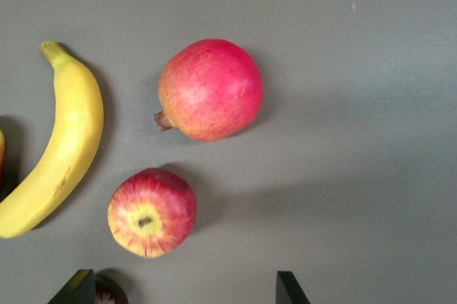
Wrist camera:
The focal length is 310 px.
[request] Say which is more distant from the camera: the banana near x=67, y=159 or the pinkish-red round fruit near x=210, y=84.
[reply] the banana
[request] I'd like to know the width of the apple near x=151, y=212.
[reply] ~2.5 in
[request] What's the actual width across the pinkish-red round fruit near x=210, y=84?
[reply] ~3.0 in
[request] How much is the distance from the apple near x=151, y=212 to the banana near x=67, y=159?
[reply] ~3.6 in
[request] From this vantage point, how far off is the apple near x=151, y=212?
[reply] ~9.2 in
